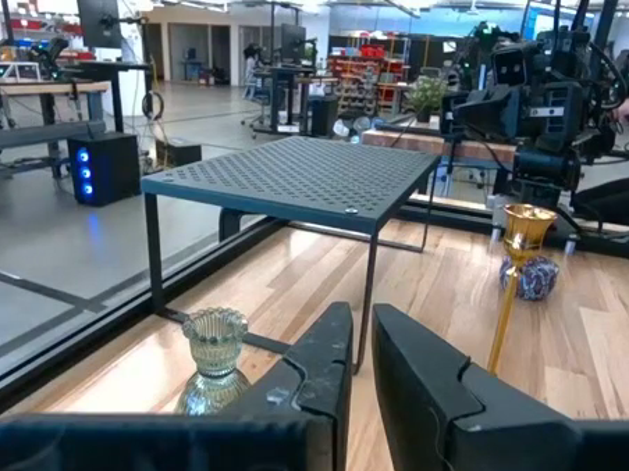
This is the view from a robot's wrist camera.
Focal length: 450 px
### The gripper tips — how far from the brass holder at (529, 220), in mm?
Approx. 211 millimetres

